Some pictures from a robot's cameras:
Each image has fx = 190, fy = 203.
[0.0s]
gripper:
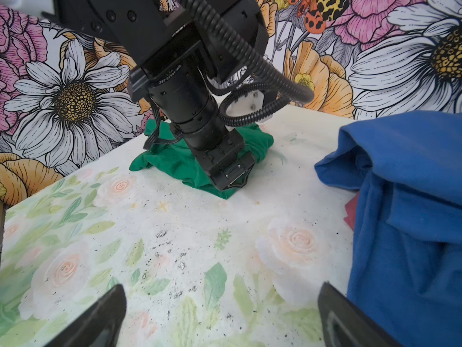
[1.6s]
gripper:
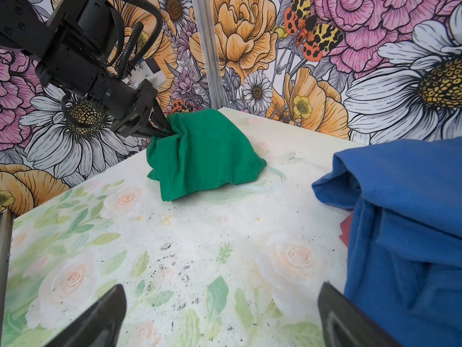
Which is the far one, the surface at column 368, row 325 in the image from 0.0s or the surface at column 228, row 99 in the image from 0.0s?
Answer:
The surface at column 228, row 99 in the image from 0.0s.
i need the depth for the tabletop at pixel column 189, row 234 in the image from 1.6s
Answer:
0.336 metres.
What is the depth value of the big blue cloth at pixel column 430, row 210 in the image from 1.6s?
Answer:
0.162 metres.
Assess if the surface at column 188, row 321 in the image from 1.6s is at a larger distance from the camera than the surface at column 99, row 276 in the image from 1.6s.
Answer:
No.
